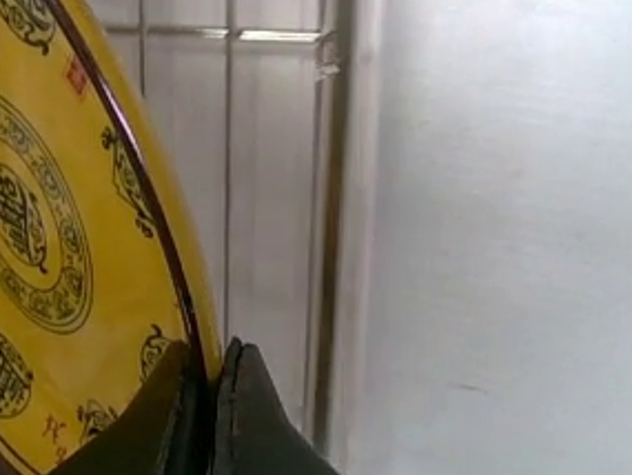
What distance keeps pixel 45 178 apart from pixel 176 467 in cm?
9.3

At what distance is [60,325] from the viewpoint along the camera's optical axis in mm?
182

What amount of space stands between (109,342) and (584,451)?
0.684 feet

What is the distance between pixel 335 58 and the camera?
289 millimetres

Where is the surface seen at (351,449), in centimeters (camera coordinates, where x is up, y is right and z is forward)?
(-8.1, 1.3, 33.0)

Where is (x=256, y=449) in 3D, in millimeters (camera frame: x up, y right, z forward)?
(-23, -7, 95)

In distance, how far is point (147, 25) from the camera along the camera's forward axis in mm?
289

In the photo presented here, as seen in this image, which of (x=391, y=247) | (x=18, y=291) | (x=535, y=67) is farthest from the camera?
(x=391, y=247)

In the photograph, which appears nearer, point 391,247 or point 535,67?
point 535,67

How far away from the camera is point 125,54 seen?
293mm

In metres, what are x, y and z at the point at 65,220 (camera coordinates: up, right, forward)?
(0.003, -0.050, 0.168)

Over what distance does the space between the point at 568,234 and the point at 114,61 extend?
0.203m

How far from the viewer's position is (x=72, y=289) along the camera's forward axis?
0.176 meters

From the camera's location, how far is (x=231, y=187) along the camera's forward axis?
0.303 meters

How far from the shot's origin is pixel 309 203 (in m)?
0.303

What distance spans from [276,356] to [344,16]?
0.406ft

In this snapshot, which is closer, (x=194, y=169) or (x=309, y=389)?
(x=194, y=169)

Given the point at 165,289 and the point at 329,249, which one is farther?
the point at 329,249

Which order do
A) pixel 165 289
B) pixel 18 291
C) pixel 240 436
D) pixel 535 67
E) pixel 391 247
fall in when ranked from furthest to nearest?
pixel 391 247
pixel 535 67
pixel 18 291
pixel 165 289
pixel 240 436

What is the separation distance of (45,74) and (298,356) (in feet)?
0.608

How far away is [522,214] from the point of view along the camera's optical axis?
297 millimetres

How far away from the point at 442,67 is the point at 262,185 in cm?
7.1

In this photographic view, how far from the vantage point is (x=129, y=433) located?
99 mm
